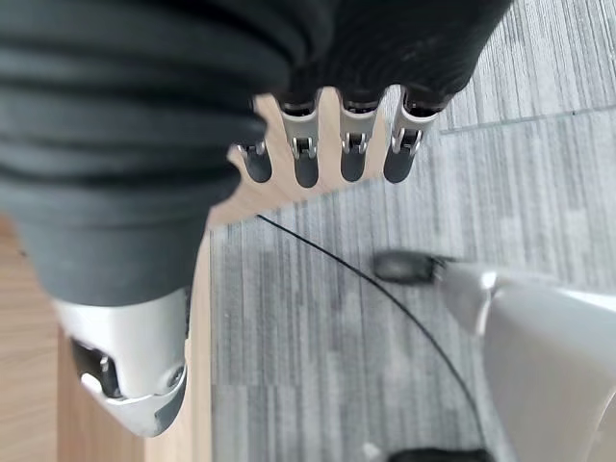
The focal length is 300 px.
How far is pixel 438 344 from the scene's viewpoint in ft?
1.83

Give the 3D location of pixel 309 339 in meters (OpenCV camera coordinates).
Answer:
(0.035, 0.188, 0.609)

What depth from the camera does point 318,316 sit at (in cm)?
61.0

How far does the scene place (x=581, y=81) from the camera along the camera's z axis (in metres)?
0.54

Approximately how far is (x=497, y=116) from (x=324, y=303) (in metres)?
0.48

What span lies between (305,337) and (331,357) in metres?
0.06

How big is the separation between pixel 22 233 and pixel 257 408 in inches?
25.79

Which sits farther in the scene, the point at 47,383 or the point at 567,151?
the point at 47,383

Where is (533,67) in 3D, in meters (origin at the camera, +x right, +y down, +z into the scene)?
(0.456, -0.335, 0.567)

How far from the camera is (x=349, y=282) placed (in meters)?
0.60

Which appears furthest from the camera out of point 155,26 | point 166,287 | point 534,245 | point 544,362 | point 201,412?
point 201,412

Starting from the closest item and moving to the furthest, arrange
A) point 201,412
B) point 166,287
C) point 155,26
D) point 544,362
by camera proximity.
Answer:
point 155,26 → point 166,287 → point 544,362 → point 201,412

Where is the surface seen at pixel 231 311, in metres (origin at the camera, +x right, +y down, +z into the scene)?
(-0.130, 0.142, 0.651)

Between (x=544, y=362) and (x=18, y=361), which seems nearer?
(x=544, y=362)

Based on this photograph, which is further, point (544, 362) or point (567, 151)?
point (567, 151)

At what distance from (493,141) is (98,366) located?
2.285 ft

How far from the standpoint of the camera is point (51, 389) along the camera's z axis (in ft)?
2.11

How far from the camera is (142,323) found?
0.206 ft

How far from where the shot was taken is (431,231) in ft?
1.91

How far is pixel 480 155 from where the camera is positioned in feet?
1.89

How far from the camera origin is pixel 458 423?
1.773 feet

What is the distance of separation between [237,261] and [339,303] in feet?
0.77

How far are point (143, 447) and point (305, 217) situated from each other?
1.828 feet
